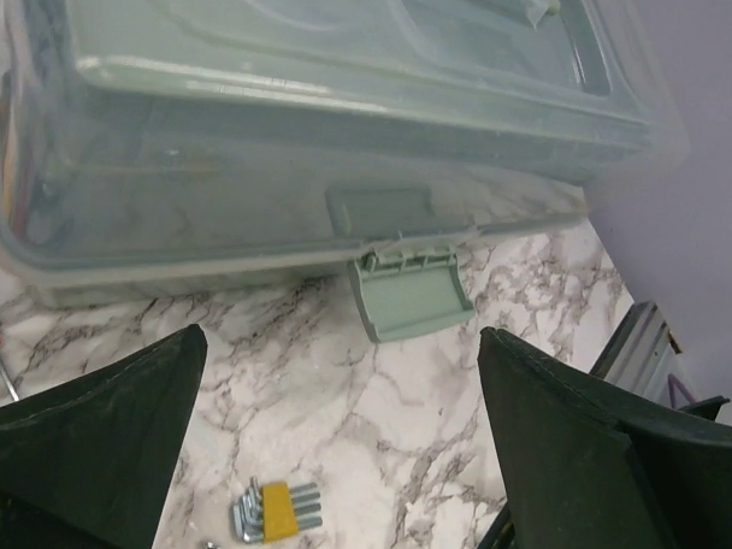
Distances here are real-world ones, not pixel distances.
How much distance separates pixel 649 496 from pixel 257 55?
0.138 metres

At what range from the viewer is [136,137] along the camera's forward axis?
0.133 m

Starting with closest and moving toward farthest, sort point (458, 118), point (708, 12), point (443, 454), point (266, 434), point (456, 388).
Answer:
1. point (458, 118)
2. point (266, 434)
3. point (443, 454)
4. point (456, 388)
5. point (708, 12)

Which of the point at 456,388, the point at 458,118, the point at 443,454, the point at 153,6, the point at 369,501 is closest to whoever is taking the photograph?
the point at 153,6

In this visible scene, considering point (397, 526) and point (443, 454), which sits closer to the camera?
point (397, 526)

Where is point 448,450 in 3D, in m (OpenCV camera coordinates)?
(0.071, 0.152, 0.403)

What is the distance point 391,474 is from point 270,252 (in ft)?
0.724

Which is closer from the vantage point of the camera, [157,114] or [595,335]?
[157,114]

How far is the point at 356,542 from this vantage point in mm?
331

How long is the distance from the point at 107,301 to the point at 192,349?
18.1 cm

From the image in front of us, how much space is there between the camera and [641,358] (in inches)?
25.27

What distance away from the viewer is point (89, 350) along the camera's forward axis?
0.271 meters

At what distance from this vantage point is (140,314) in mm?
293

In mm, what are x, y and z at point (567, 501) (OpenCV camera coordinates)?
(38, 42, 87)

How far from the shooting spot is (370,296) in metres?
0.273

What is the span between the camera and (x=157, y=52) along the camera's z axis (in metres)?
0.119

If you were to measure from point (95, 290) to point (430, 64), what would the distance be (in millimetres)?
232

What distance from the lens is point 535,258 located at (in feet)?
1.854

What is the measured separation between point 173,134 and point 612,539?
141mm

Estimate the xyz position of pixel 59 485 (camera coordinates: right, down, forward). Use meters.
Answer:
(-0.050, 0.035, 0.076)

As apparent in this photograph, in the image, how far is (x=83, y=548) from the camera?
0.083 m

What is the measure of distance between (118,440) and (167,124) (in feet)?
0.279

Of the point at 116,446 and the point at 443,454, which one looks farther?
the point at 443,454
